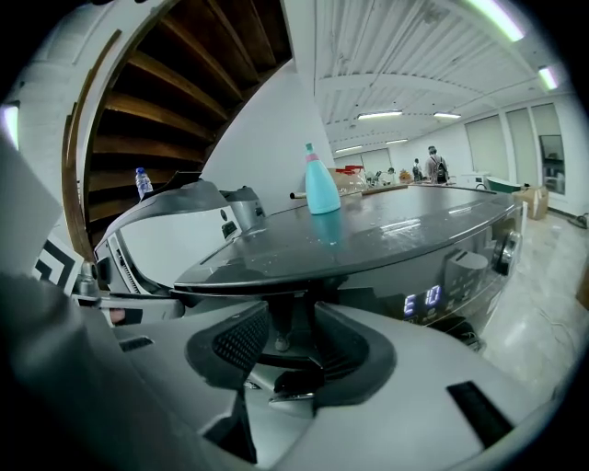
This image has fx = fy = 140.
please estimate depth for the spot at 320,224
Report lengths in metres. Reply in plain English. From where the picture was taken, the spot at 320,224 is about 0.216m away.
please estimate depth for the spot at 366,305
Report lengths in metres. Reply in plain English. From where the picture was taken, the spot at 366,305 is about 0.111m away.
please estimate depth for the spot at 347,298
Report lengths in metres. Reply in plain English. From where the picture was taken, the spot at 347,298 is about 0.115m away.
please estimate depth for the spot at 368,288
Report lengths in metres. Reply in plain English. From where the picture was taken, the spot at 368,288 is about 0.098m away.
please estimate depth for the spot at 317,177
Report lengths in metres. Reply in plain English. From where the picture was taken, the spot at 317,177 is about 0.319m away.
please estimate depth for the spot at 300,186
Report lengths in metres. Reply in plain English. From where the picture was taken, the spot at 300,186 is about 1.515m away.
